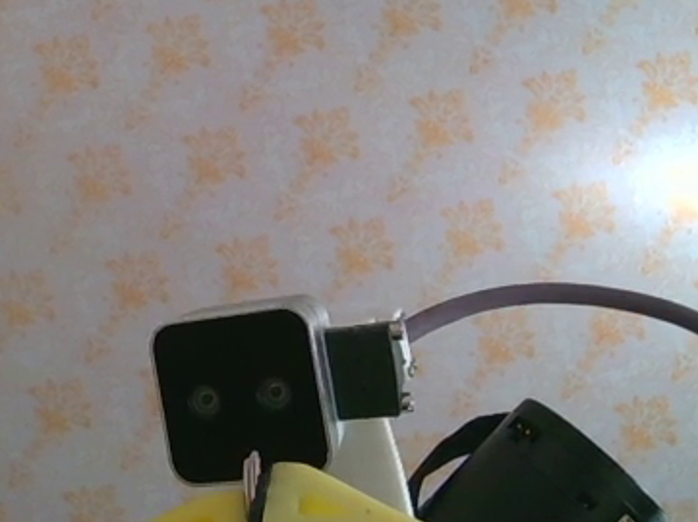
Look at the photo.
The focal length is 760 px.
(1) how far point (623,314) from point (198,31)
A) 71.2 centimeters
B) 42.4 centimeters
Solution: B)
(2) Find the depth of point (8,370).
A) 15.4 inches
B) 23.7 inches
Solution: B)
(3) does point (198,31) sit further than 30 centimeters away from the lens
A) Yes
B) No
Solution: A)
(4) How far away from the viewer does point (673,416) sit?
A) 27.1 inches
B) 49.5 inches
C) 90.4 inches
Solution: A)
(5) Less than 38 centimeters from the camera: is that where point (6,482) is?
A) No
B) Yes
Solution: A)
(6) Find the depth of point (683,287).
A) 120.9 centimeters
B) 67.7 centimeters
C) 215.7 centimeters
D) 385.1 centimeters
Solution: B)
